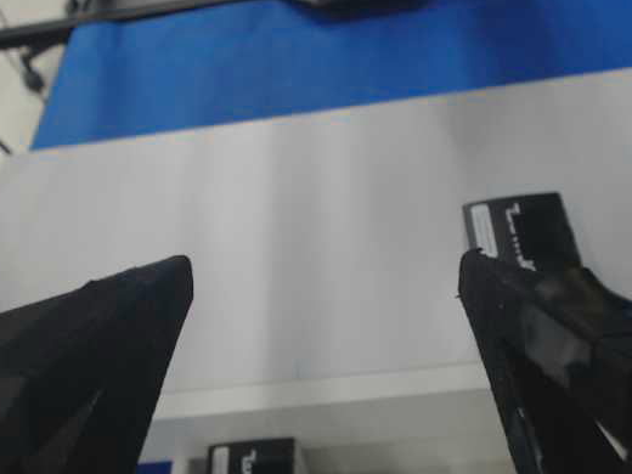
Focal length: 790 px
Q1. Does the tray box at [249, 467] lie beyond 93 centimeters of the camera? (yes/no)
A1. No

Q2. What is the distance between the camera and the surface at [289, 190]? Round it.
A2. 49 centimeters

Q3. Where along the depth axis is the surface at [123, 259], counting from the camera? Round it.
A3. 48 centimeters

Q4. Report the depth value at the surface at [223, 45]. Round it.
A4. 77 centimeters

Q5. Please tell me the depth of the surface at [545, 269] as seen from the camera. Round it.
A5. 35 centimeters

Q6. What depth would a depth sensor at the camera report for the surface at [83, 238]? Round it.
A6. 49 centimeters

